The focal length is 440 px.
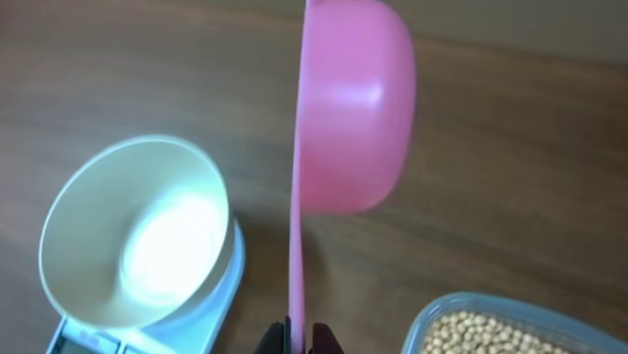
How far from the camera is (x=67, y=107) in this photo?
572mm

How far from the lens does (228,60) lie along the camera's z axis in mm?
558

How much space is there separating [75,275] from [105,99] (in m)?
0.269

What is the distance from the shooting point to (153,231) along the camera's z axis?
41.8 cm

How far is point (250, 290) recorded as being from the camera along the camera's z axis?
0.420 m

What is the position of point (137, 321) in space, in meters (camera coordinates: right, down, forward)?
(-0.146, 0.119, 0.358)

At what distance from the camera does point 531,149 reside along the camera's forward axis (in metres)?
0.436

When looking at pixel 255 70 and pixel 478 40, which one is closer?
pixel 478 40

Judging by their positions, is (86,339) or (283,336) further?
(86,339)

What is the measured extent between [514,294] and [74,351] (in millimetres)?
401

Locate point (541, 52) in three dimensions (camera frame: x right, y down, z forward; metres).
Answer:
(0.245, -0.134, 0.484)

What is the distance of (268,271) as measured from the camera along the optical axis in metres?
0.426

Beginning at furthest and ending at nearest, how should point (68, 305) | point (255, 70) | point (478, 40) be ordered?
point (255, 70) > point (478, 40) > point (68, 305)

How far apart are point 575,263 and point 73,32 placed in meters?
0.695

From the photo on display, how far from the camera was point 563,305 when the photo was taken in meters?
0.370

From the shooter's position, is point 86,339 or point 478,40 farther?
point 478,40

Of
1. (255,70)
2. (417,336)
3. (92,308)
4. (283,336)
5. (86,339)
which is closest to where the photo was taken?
(283,336)

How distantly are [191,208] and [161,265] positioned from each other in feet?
0.194

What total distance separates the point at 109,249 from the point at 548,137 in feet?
1.441

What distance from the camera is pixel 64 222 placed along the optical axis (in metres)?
0.388

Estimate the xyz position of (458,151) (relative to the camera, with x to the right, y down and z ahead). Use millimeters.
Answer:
(144, -26, 449)

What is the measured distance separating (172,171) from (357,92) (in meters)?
0.335

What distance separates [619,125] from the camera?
0.433m
